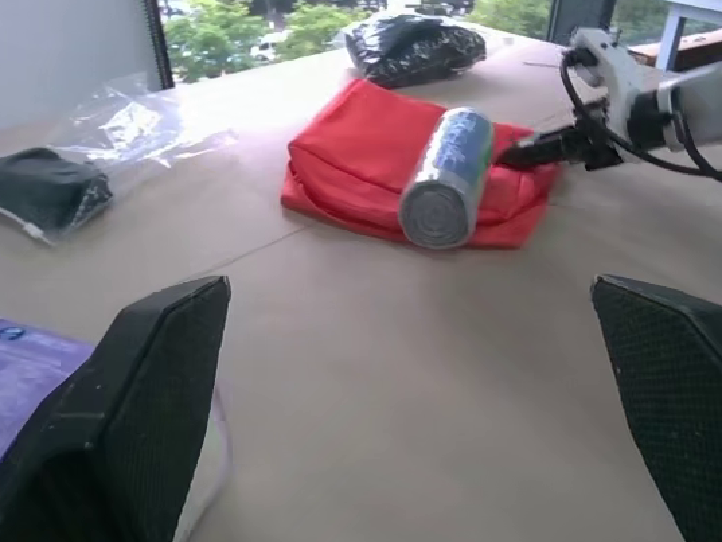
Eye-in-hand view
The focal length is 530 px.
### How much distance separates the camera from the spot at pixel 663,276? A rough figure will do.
0.37 m

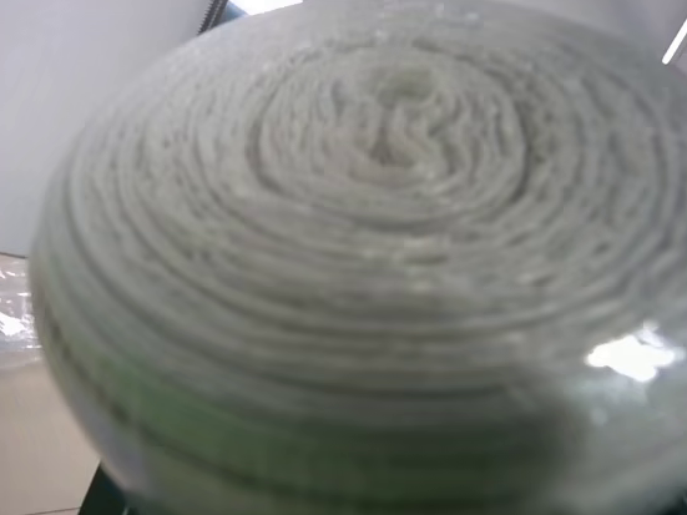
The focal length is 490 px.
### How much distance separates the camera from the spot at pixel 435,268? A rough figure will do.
0.07 m

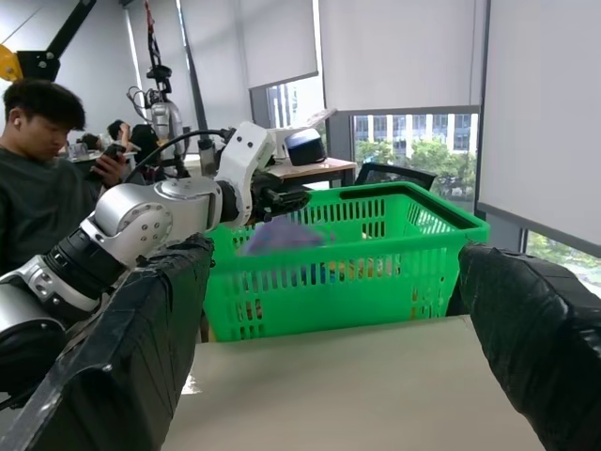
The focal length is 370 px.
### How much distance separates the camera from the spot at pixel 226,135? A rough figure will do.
0.40 m

